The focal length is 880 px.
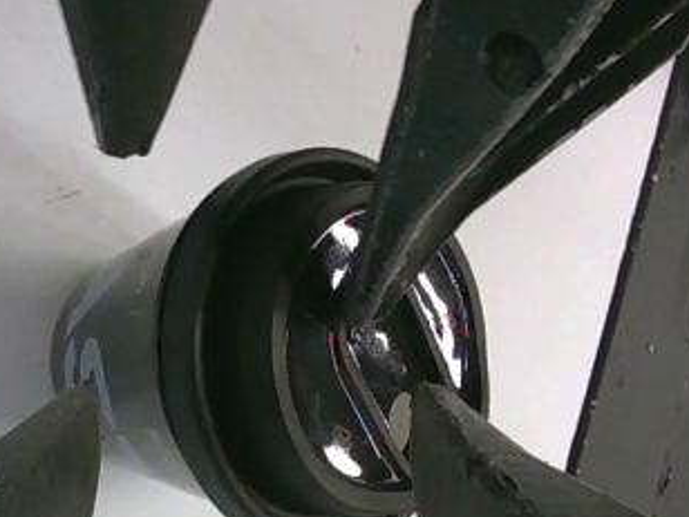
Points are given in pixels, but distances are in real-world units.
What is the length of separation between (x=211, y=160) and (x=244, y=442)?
0.148m

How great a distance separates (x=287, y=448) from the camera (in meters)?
0.171

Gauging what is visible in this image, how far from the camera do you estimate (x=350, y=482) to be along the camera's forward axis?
178mm

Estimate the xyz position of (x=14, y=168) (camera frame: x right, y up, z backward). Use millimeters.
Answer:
(-99, 27, -255)

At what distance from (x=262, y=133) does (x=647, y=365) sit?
0.243m

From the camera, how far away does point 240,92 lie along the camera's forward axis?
1.025ft

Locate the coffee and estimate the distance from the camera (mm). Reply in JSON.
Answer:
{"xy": [213, 350], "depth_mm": 175}

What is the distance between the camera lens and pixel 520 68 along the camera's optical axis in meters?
0.112

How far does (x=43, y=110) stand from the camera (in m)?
0.263

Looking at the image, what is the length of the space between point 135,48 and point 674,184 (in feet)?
1.248

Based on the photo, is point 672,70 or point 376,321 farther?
point 672,70

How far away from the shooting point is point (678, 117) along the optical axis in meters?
0.500

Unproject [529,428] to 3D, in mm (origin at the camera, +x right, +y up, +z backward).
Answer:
(80, -75, -387)

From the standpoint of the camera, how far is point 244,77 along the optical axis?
31.5 cm

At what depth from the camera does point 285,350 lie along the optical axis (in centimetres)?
17.3

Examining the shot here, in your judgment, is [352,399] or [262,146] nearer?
[352,399]

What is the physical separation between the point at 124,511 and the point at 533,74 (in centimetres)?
20.1

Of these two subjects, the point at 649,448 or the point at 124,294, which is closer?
the point at 124,294
